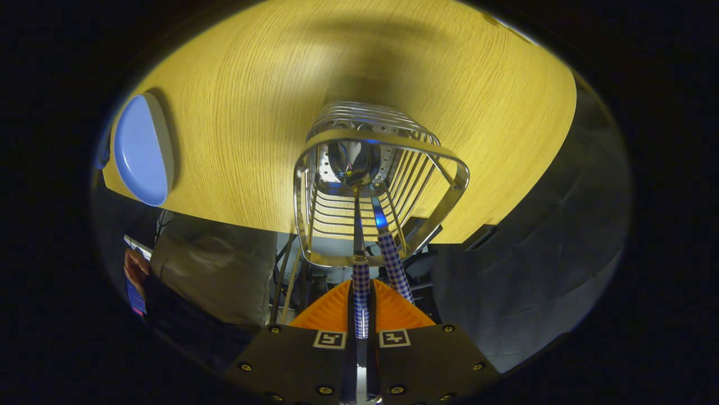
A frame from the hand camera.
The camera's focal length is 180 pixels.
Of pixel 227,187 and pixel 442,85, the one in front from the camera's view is pixel 442,85.
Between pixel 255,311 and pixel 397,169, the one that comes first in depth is pixel 397,169.
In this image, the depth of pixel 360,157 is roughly 6.4 in.
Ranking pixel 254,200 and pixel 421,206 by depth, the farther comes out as pixel 421,206.
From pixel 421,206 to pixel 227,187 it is 10.6 in.
